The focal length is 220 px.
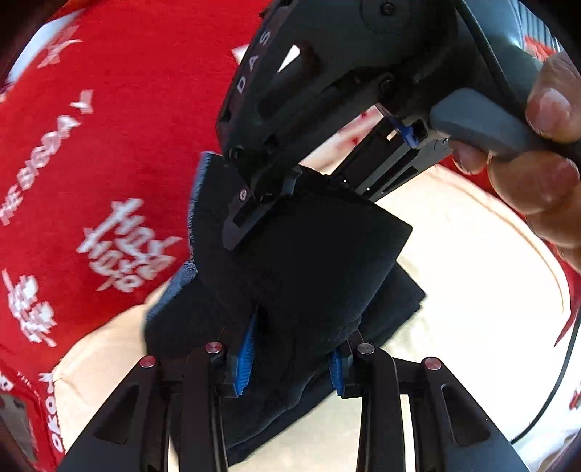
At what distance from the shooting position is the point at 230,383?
0.217ft

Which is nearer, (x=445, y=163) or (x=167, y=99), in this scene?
(x=167, y=99)

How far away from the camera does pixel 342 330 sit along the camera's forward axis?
87 mm

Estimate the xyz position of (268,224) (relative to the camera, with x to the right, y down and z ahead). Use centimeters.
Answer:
(-1.0, -1.0, 9.7)

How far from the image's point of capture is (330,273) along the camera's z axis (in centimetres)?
8.7

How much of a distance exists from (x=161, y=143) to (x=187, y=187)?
0.073 meters

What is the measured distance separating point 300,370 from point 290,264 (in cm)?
5.2

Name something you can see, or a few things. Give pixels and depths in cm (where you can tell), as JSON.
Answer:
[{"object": "cream cloth", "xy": [471, 291], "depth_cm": 21.5}, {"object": "pants", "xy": [311, 268], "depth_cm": 8.9}, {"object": "thin black cable", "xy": [558, 382]}]

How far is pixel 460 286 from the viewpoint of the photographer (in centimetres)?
22.4

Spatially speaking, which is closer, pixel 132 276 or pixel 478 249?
pixel 478 249

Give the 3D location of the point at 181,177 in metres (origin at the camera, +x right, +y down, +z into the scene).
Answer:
(-0.149, -0.094, 0.265)

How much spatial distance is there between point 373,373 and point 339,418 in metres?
0.190

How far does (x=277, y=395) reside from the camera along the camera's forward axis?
4.09 inches

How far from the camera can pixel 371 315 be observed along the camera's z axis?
168mm

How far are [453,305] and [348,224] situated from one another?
23.2 cm

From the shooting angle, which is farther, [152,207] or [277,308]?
[152,207]

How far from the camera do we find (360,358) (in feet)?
0.239

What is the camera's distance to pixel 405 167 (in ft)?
0.315
